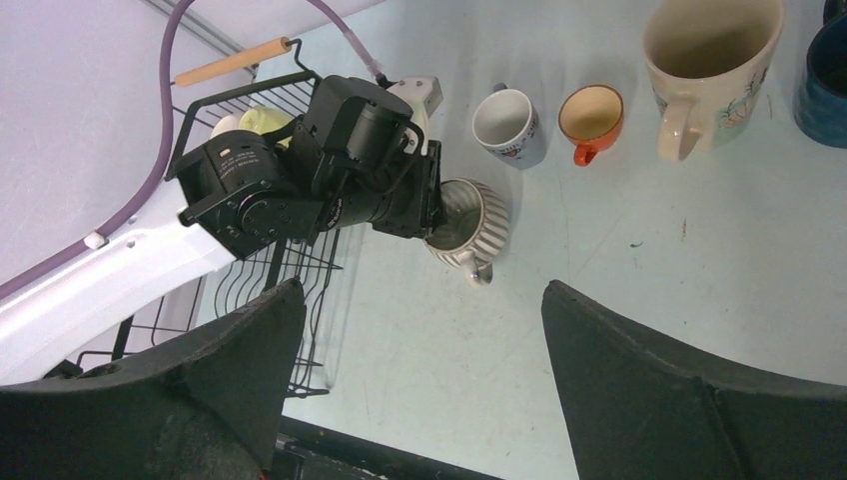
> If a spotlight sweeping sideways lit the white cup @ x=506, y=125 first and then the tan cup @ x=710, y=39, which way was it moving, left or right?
right
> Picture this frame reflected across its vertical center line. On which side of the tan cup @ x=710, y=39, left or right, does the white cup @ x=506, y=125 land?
right
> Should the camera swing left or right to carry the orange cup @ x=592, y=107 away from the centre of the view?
left
